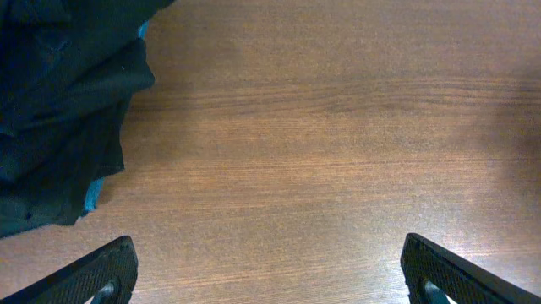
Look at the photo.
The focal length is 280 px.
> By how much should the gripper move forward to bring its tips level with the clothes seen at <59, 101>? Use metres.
0.108 metres ahead.
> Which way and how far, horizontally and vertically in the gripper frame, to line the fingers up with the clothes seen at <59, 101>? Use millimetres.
Move 142 millimetres to the left and 23 millimetres up.
